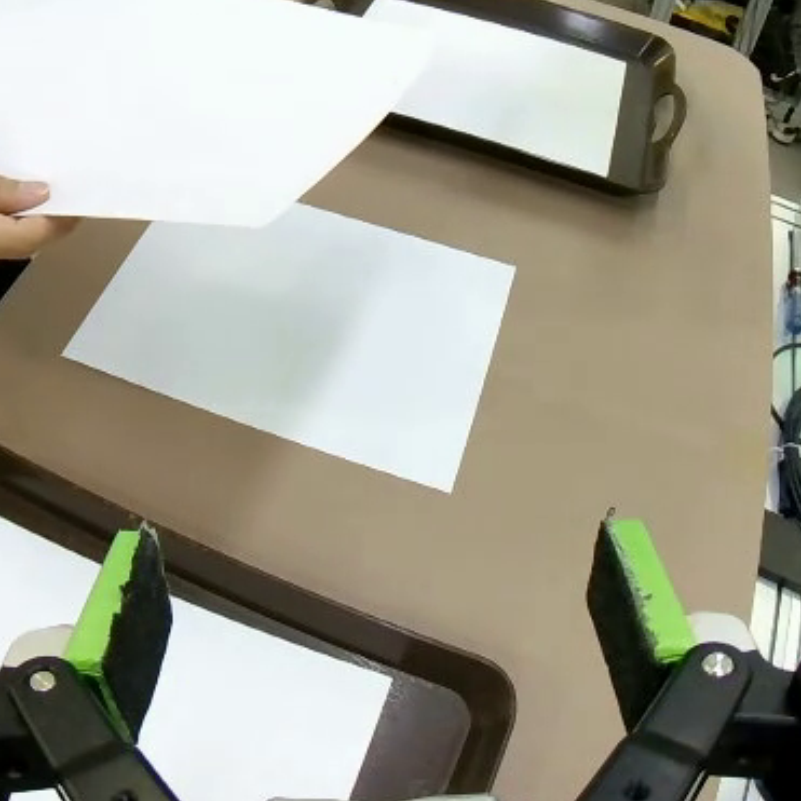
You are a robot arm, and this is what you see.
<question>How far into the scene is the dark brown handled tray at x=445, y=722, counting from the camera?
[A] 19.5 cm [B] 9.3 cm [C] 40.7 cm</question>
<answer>C</answer>
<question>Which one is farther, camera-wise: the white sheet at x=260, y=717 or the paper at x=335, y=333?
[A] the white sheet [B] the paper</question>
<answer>B</answer>
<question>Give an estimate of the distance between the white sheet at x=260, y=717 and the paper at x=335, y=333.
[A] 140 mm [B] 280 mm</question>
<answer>B</answer>
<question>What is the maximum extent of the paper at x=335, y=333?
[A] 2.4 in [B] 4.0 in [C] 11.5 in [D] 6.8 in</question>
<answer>C</answer>
